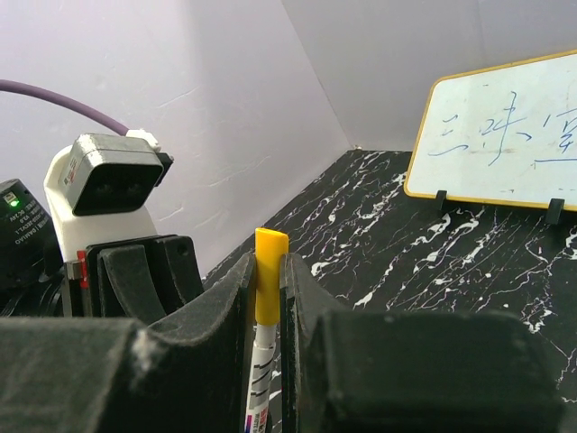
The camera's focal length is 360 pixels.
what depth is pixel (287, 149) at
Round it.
86cm

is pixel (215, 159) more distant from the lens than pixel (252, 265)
yes

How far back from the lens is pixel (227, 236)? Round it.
81cm

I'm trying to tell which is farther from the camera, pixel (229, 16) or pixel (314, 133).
pixel (314, 133)

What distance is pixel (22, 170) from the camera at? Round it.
60cm

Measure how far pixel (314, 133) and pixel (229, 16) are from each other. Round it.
32cm

